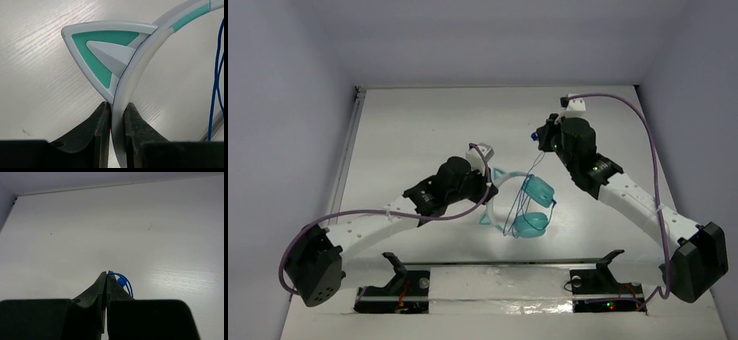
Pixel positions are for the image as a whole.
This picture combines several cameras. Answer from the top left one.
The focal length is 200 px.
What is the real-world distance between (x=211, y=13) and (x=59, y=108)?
324 mm

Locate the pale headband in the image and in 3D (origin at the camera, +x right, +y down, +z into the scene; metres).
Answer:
(134, 70), at (0.013, -0.008, 0.115)

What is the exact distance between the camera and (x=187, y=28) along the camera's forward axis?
0.351 metres

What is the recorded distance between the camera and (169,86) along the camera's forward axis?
0.325 metres

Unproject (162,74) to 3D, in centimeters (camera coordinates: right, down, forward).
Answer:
(8.2, -1.5, 32.4)

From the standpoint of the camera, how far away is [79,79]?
283 millimetres

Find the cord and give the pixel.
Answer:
(218, 86)

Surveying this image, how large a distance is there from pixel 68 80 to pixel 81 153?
0.750ft

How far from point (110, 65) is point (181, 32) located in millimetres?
272

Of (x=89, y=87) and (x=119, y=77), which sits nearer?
(x=119, y=77)

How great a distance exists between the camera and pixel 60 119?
26.9 centimetres

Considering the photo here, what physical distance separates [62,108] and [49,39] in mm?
93

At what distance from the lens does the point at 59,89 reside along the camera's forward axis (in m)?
0.274

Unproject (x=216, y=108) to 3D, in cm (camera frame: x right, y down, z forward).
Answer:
(18.5, 4.3, 35.0)

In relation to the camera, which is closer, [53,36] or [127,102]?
[127,102]

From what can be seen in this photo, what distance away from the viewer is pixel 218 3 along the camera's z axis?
10.4cm

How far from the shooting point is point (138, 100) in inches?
12.04

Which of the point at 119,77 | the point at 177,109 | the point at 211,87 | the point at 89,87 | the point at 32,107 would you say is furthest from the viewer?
the point at 211,87

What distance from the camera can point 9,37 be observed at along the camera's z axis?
0.861ft
